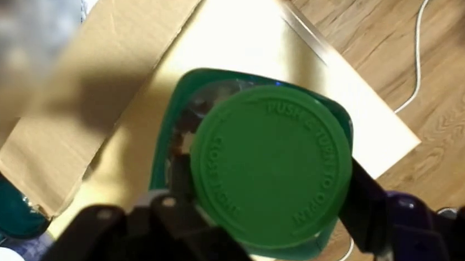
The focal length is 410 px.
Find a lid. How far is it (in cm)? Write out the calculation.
Position in the image: (270, 150)
Edges: (215, 106), (327, 224)
Apparent size = sqrt((327 - 215)^2 + (224 - 106)^2) = 163 px
True size ≈ 5.6 cm
Depth = focal length * true size / apparent size = 410 * 5.6 / 163 = 14.1 cm
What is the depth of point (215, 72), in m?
0.176
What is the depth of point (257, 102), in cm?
14.2
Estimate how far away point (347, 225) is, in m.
0.148
